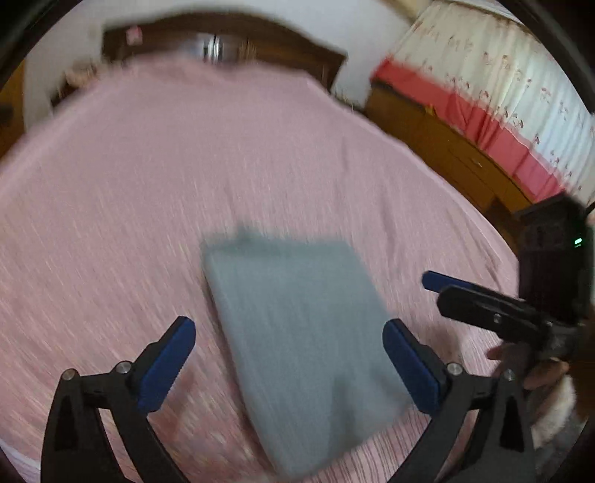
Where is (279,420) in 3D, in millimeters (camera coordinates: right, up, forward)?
(-6, -119, 131)

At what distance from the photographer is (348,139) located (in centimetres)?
59.3

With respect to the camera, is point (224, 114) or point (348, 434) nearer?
point (348, 434)

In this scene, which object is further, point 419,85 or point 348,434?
point 419,85

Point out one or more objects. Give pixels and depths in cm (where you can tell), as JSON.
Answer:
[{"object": "grey pants", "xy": [305, 334], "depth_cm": 18.4}, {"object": "dark wooden headboard", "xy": [222, 33]}, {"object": "pink bedspread", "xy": [185, 156], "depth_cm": 31.1}]

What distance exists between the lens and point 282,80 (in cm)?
114.7

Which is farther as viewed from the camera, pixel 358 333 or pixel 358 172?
pixel 358 172

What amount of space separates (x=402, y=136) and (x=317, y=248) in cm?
201.1

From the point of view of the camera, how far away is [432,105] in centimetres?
140.4

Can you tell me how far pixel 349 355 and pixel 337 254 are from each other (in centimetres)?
11.9

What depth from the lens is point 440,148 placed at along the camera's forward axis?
1.39 meters

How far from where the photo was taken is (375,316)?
0.721 feet

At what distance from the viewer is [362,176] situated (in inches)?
17.25

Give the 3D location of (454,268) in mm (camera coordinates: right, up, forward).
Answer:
(301, -27, 332)

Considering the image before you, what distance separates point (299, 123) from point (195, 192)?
44.5cm

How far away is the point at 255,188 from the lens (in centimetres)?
30.3

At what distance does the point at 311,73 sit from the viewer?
1.56 meters

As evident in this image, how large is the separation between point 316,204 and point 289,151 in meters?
0.17
